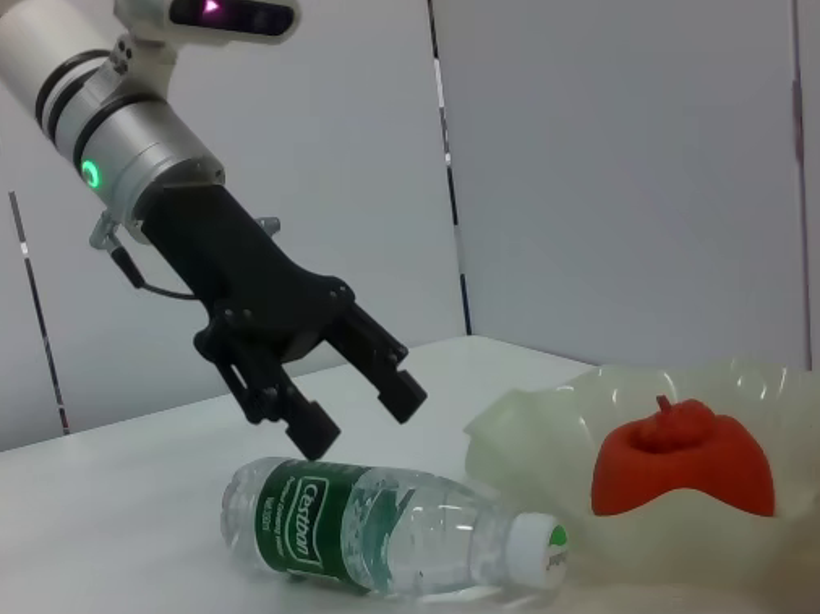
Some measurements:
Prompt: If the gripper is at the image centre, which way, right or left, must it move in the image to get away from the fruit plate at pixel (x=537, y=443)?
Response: left

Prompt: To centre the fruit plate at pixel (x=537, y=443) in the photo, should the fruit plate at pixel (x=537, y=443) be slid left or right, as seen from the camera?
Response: left

